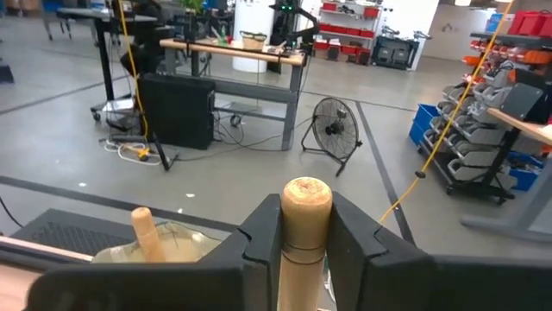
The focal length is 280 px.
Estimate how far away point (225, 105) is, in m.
2.85
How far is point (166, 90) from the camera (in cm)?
223.9
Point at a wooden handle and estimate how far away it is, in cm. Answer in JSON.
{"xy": [142, 219], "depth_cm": 23.9}
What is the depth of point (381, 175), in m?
2.49
